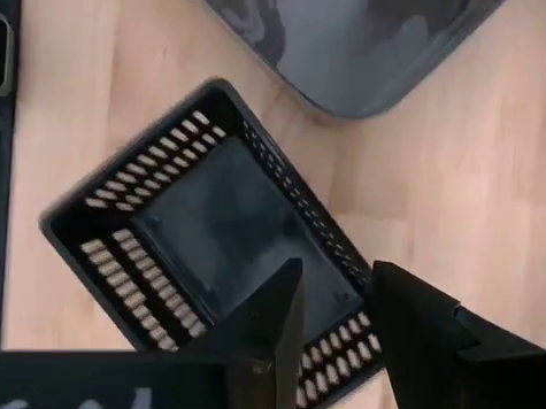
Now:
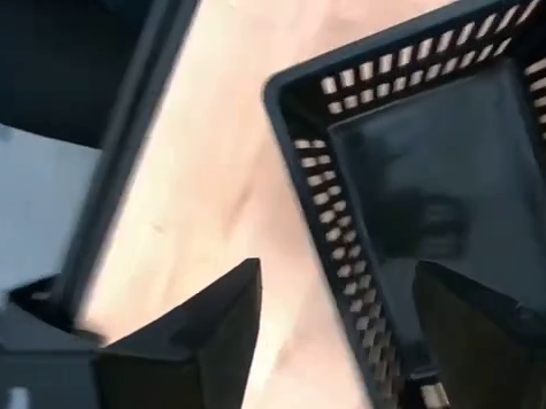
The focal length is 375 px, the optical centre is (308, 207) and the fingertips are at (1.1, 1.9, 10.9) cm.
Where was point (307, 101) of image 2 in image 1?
[88, 214]
